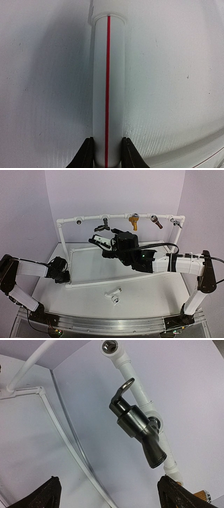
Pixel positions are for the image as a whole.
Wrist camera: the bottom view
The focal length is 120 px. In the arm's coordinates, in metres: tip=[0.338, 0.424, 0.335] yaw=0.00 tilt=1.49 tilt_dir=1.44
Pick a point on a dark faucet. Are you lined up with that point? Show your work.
Dark faucet: at (140, 431)
Spot straight below the gripper: (4, 496)
Error right in the image ≈ 0.000 m
Error up in the image ≈ 0.050 m
Image right, in the arm's axes = (cos(yaw), sin(yaw)) = (cos(0.00), sin(0.00)) = (1.000, 0.000)
Image up, in the arm's axes = (-sin(yaw), cos(yaw)) = (0.000, 1.000)
Move = error right × image right + error up × image up = 0.000 × (1.000, 0.000) + 0.050 × (0.000, 1.000) = (0.000, 0.050) m
New position = tip + move = (0.338, 0.424) + (0.000, 0.050) = (0.338, 0.474) m
Distance to move = √(0.000² + 0.050²) = 0.050 m
Lined up (within 0.02 m)? 0.050 ≥ 0.02, so no
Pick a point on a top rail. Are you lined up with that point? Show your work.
Top rail: at (123, 366)
Spot straight below the gripper: (4, 496)
Error right in the image ≈ -0.044 m (as if seen from straight overhead; perspective puts the point's pixel right of the landing spot)
Error up in the image ≈ 0.180 m
Image right, in the arm's axes = (cos(yaw), sin(yaw)) = (cos(0.00), sin(0.00)) = (1.000, 0.000)
Image up, in the arm's axes = (-sin(yaw), cos(yaw)) = (0.000, 1.000)
Move = error right × image right + error up × image up = -0.044 × (1.000, 0.000) + 0.180 × (0.000, 1.000) = (-0.044, 0.180) m
New position = tip + move = (0.338, 0.424) + (-0.044, 0.180) = (0.294, 0.604) m
Distance to move = √((-0.044)² + 0.180²) = 0.185 m
Lined up (within 0.02 m)? 0.185 ≥ 0.02, so no
